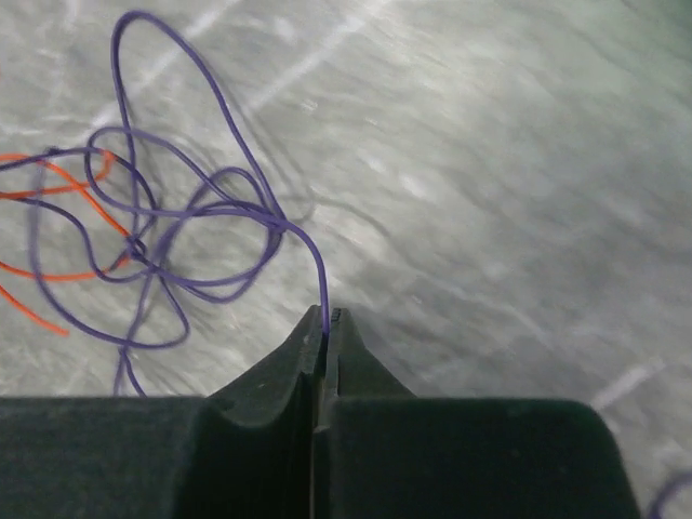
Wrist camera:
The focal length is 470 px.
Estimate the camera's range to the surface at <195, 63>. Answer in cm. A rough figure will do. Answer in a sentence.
It's 15 cm away.

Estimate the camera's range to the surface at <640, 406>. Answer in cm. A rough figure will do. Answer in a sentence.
It's 14 cm away.

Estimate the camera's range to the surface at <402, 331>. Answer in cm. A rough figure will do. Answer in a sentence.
It's 15 cm away.

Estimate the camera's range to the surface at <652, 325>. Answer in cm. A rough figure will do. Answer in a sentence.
It's 13 cm away.

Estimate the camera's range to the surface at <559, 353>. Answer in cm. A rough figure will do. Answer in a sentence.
It's 14 cm away.

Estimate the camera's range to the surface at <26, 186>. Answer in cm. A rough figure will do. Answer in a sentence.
It's 18 cm away.

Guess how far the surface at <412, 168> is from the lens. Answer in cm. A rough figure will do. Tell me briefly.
Estimated at 14 cm.

